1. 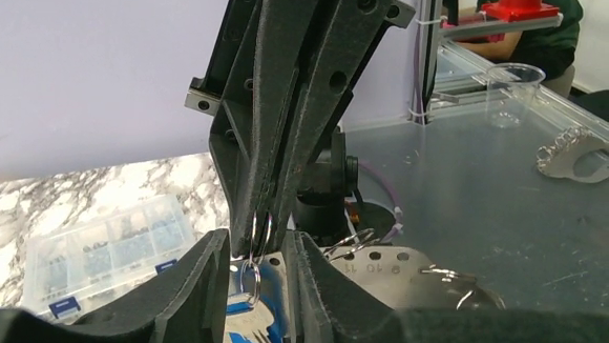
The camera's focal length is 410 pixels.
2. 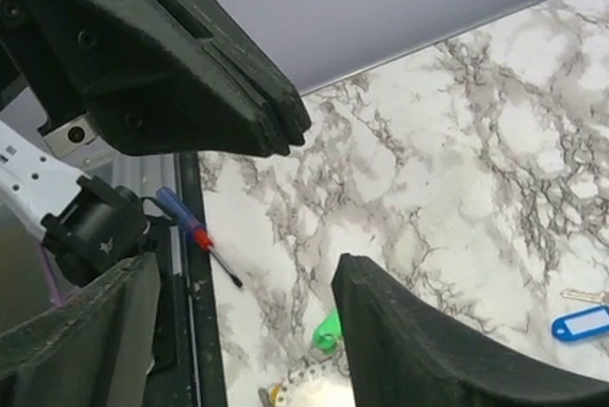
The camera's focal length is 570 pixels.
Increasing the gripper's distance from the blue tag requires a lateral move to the left.
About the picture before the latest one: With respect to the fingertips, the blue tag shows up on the left side of the frame.
